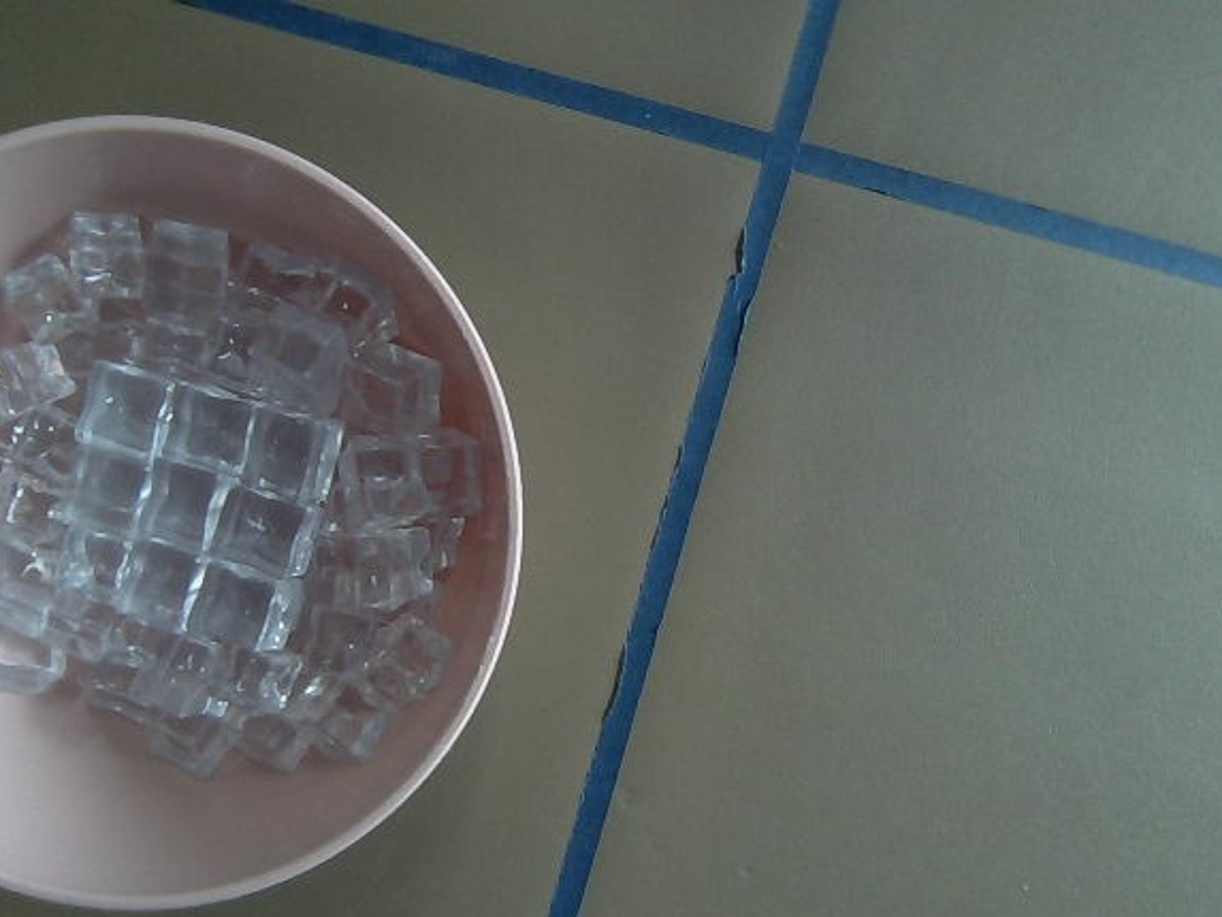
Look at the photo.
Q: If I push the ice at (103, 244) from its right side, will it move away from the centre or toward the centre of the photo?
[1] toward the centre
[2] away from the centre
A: [2]
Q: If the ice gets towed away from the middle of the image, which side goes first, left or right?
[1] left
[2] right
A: [1]
